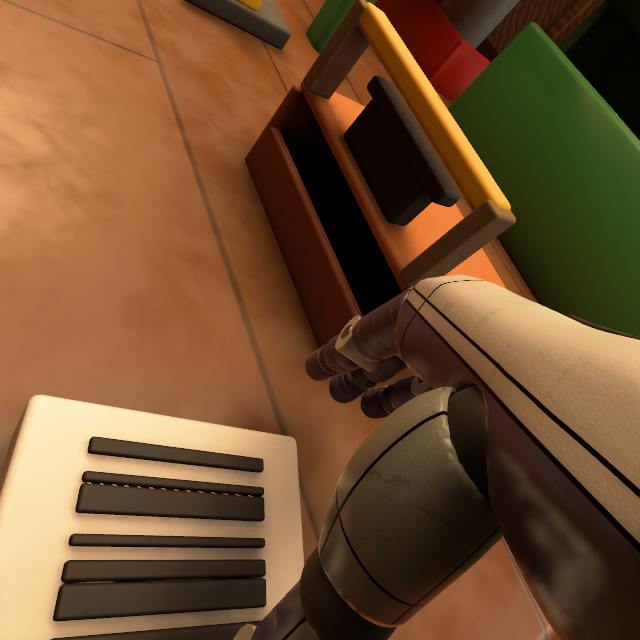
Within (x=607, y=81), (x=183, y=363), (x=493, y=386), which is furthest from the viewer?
(x=607, y=81)

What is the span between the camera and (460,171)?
8.06 inches

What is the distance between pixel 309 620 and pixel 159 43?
40.1 cm

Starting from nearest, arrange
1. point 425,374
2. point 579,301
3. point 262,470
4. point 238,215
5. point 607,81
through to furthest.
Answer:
point 425,374
point 262,470
point 238,215
point 579,301
point 607,81

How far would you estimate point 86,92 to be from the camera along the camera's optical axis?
10.80 inches

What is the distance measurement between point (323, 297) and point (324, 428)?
3.09 inches

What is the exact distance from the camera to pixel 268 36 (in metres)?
0.47

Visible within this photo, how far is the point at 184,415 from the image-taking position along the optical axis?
0.20 m

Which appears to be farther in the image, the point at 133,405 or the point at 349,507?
the point at 133,405

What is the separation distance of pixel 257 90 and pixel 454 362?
39.7 cm

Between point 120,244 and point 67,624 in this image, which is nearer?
point 67,624

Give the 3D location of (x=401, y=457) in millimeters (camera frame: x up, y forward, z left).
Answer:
(-25, 81, -15)

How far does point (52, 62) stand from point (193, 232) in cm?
13.4

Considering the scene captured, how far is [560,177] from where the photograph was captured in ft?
1.80

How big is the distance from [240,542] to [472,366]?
108mm

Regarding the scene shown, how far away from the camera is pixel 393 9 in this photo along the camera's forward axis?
86.7 cm

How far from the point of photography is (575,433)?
0.195ft

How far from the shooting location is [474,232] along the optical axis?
19.8 cm

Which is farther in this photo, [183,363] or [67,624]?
[183,363]

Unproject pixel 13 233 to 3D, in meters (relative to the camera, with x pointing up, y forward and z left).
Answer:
(0.038, 0.199, 0.136)

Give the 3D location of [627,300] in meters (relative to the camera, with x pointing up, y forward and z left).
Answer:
(0.022, 0.499, -0.341)

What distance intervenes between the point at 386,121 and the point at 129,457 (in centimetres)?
21.1

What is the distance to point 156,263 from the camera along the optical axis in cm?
23.9
